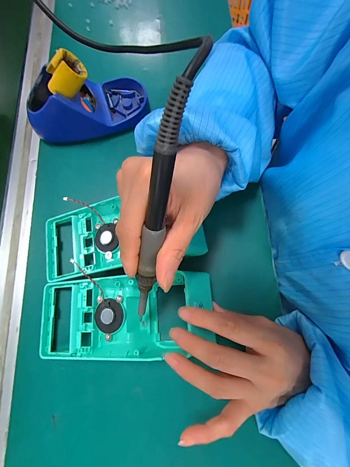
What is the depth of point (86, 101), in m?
0.270
